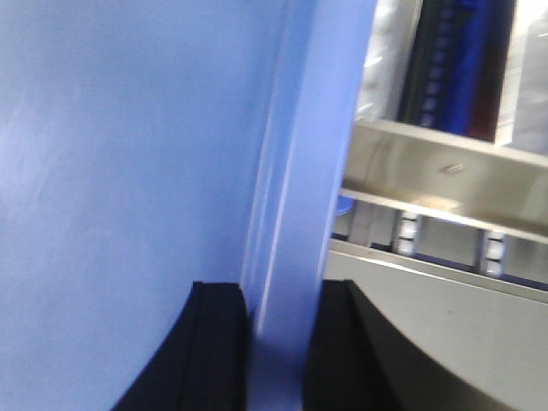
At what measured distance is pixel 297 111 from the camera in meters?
0.102

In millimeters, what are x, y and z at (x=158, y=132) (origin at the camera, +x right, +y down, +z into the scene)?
(-45, -29, 170)

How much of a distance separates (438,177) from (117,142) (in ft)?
0.589

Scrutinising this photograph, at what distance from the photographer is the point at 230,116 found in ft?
0.567

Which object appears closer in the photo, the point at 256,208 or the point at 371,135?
the point at 256,208

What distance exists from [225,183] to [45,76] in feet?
0.262

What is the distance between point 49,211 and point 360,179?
16.9 cm

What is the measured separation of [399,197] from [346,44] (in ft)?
0.593

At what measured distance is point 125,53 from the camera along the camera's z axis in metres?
0.170

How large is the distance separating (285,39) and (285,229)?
0.314 feet

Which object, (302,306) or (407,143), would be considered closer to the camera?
(302,306)

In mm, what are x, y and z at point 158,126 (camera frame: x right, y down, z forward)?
(-45, -31, 170)

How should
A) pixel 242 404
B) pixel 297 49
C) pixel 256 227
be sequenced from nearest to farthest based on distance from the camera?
pixel 242 404, pixel 297 49, pixel 256 227

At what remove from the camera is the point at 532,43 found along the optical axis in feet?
0.889

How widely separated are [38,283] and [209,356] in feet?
0.363

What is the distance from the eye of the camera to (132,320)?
0.165m

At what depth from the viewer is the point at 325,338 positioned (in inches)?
3.51

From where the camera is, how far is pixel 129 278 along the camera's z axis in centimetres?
16.4

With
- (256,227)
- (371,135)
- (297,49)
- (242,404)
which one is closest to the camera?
(242,404)

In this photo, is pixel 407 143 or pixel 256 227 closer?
pixel 256 227

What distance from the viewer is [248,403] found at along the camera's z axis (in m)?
0.095

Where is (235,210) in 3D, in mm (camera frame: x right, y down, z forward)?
(-15, 2, 170)

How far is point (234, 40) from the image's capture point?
0.174 m
